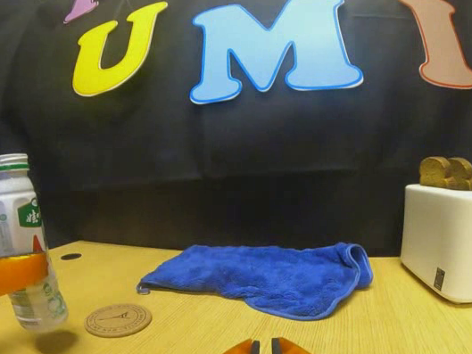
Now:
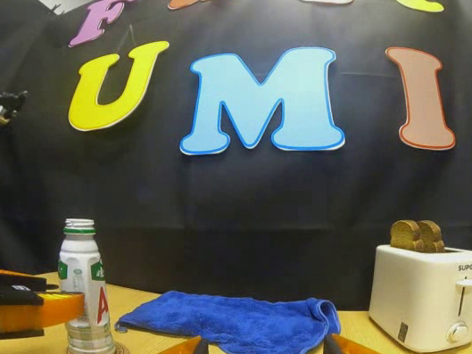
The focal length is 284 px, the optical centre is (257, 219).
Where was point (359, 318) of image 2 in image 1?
[390, 265]
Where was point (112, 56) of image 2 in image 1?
[110, 23]
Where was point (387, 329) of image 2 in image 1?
[422, 276]
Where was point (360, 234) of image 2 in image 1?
[386, 174]
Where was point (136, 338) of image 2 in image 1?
[159, 299]
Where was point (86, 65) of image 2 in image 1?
[85, 35]
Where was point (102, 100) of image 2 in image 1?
[104, 64]
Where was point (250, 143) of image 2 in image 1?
[263, 86]
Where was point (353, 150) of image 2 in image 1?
[372, 89]
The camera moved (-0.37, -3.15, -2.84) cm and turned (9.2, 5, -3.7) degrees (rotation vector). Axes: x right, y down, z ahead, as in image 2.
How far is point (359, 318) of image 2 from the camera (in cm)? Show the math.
Match in image 1: (390, 265)
Lens distortion: too large to triangulate
Depth ≈ 53.1 cm
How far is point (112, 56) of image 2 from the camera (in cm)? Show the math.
Match in image 1: (110, 23)
Lens distortion: too large to triangulate
Depth ≈ 65.2 cm
